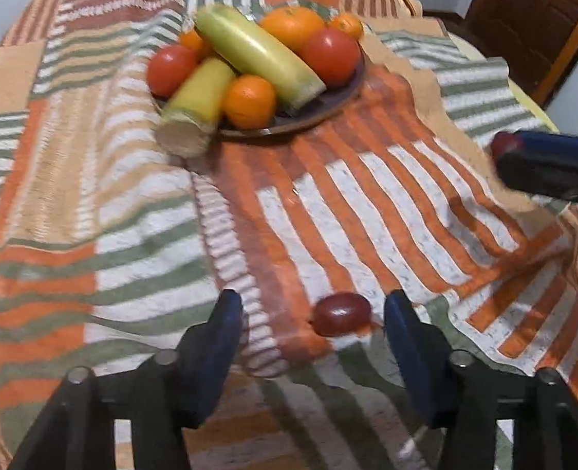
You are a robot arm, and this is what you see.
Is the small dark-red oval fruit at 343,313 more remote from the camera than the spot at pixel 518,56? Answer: no
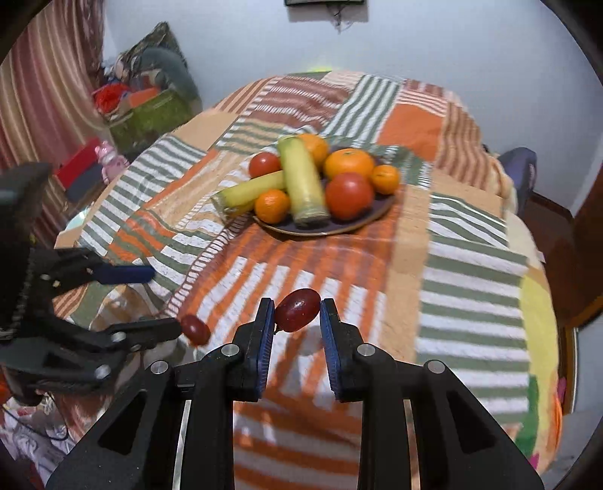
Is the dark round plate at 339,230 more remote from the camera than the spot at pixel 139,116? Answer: no
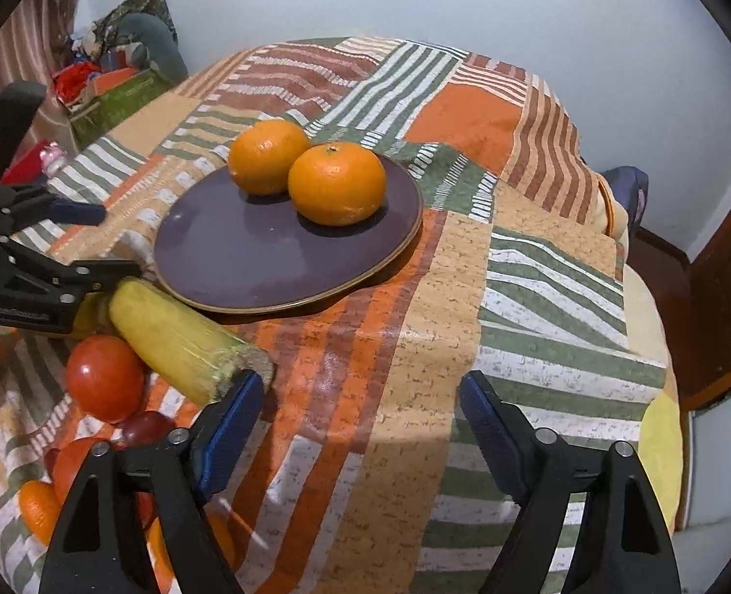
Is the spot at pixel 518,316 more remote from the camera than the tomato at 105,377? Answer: yes
